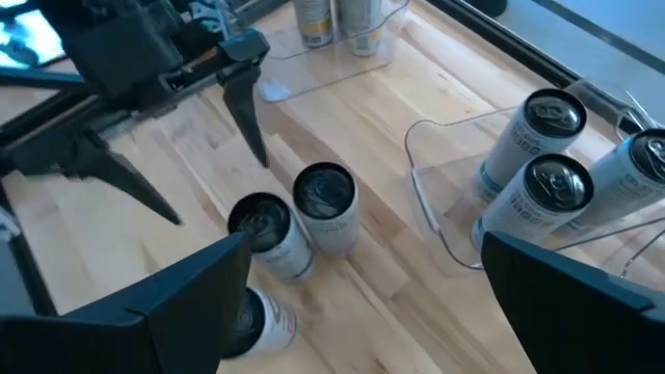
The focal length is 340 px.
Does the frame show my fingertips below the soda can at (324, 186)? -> Yes.
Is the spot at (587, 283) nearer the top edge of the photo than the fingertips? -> No.
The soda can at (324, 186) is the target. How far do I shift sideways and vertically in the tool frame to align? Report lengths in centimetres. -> Move 2.3 cm left and 4.6 cm down.
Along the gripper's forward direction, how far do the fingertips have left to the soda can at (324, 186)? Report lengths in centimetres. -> Roughly 17.7 cm ahead of the tips.
